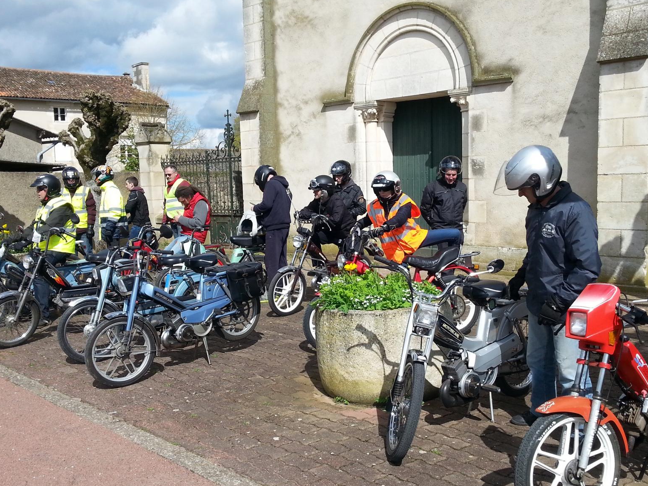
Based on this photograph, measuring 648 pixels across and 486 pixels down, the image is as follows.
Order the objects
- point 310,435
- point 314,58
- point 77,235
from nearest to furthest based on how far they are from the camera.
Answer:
1. point 310,435
2. point 77,235
3. point 314,58

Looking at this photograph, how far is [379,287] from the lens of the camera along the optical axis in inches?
215

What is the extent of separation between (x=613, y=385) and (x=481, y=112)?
6303 mm

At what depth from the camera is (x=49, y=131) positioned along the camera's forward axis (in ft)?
101

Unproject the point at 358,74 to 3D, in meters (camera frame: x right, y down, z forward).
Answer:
(0.63, -3.09, 12.81)

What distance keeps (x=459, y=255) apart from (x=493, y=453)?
69.2 inches

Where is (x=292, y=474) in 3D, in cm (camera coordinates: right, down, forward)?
(-20, 143, 429)

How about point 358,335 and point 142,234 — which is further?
point 142,234

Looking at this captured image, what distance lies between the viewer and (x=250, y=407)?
18.3 feet

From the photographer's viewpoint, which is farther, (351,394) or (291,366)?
(291,366)

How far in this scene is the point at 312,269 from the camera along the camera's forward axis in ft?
29.3

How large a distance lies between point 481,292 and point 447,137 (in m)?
7.40

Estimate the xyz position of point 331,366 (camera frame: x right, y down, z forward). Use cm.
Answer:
(6, 98, 551)

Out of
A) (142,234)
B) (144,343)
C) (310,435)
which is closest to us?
(310,435)

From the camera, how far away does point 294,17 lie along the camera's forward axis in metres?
13.9

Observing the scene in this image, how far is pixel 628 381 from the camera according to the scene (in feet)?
12.4

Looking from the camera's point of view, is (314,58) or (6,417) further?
(314,58)

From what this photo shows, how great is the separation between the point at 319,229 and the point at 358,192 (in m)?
0.83

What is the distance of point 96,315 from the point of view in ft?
22.6

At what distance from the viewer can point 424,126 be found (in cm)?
1246

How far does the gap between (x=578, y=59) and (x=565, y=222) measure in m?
6.70

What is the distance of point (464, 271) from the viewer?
251 inches

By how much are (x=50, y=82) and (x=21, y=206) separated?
27.4 meters
